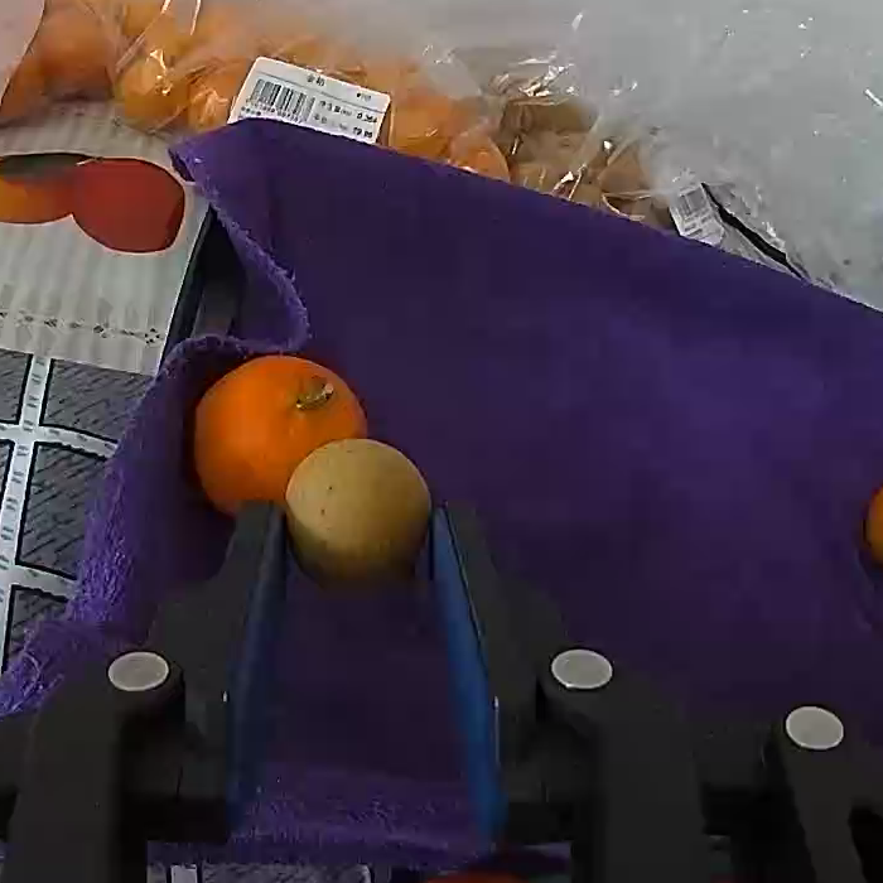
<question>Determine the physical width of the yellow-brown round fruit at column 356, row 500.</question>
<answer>It's about 2.1 centimetres across.</answer>
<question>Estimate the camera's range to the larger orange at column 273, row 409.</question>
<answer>Looks like 16.8 centimetres.</answer>
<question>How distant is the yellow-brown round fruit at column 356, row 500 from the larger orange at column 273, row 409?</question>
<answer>It's about 6.0 centimetres.</answer>
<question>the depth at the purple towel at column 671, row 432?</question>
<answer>I'd estimate 25.0 centimetres.</answer>
